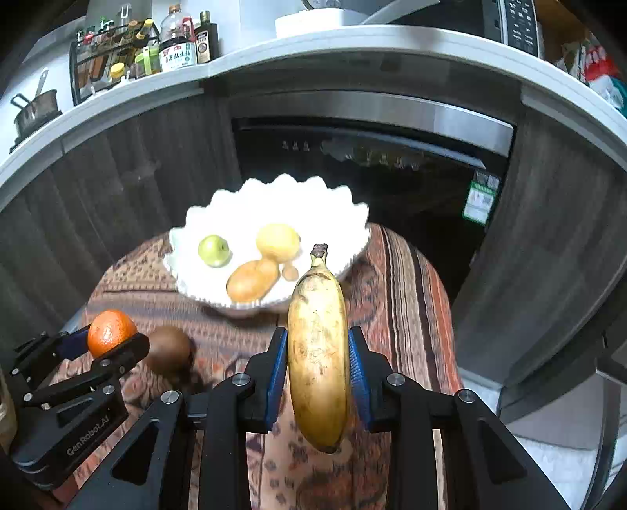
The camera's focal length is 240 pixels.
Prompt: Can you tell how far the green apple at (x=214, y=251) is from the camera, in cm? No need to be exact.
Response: approximately 32 cm

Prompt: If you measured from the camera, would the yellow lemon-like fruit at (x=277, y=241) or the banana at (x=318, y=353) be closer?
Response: the banana

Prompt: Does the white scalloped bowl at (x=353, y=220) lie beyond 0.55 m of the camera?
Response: no

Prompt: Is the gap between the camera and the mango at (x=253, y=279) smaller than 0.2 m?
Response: no

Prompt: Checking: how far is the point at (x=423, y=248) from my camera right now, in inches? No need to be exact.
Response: approximately 17 in

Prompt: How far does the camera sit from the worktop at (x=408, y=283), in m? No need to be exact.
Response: approximately 0.31 m

